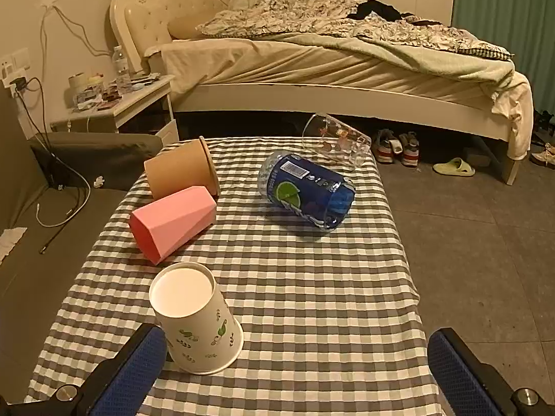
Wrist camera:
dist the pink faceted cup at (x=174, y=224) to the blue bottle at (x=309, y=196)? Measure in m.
Approximately 0.155 m.
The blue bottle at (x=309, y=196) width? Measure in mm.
About 66 mm, judging by the image.
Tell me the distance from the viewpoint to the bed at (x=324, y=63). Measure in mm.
I'd estimate 1244 mm.
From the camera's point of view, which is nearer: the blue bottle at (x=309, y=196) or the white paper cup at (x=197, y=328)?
It's the white paper cup.
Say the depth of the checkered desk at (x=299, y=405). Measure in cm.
About 23.1 cm from the camera.
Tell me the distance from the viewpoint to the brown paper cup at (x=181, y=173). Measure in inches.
Depth: 14.8 in.
